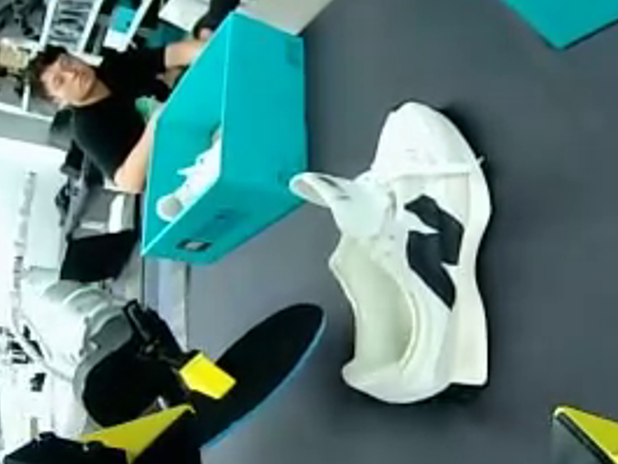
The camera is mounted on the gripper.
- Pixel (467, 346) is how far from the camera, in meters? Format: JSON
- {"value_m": 0.399}
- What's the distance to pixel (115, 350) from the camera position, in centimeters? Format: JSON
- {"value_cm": 40.8}
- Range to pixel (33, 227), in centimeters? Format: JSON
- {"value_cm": 429.2}
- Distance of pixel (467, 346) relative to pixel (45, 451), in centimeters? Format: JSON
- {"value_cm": 37.8}
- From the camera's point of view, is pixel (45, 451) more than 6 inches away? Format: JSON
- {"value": false}
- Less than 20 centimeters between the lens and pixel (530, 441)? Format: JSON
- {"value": false}
